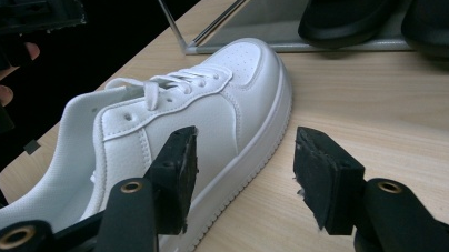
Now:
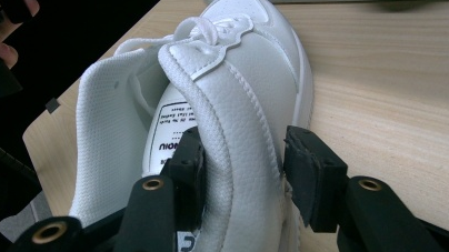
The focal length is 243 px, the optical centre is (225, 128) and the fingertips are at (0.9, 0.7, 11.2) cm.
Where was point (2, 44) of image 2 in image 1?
[1, 86]
